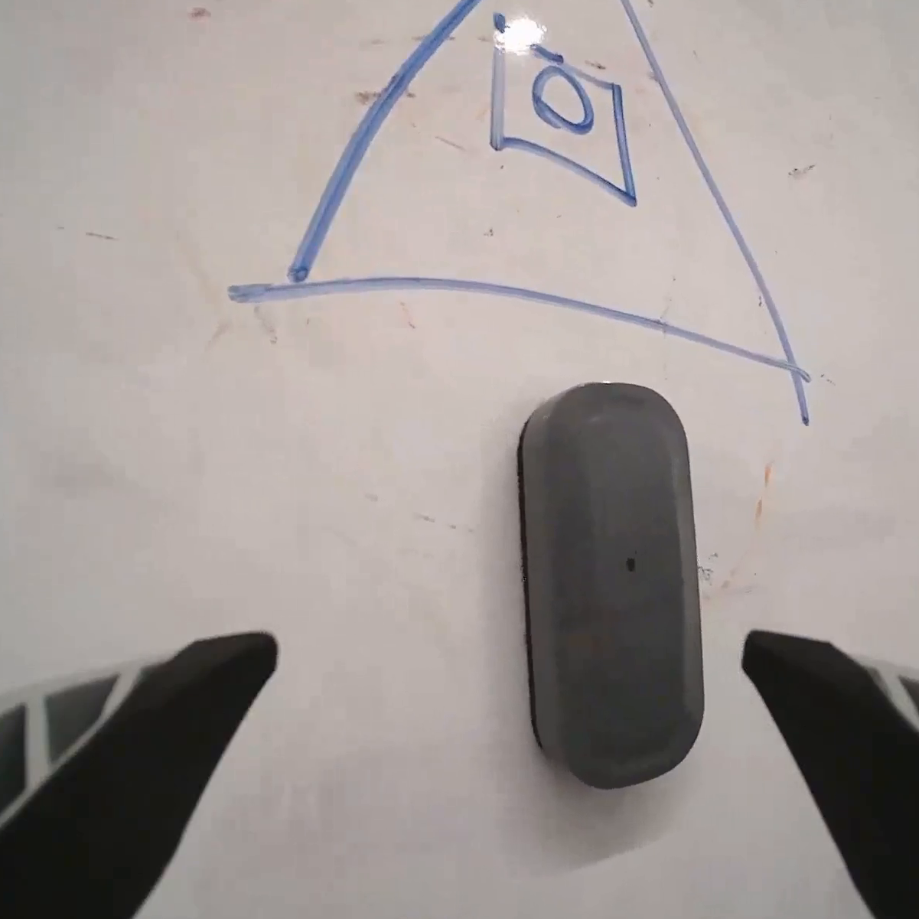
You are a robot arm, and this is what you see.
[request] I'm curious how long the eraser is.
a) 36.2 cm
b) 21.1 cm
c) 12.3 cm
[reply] c)
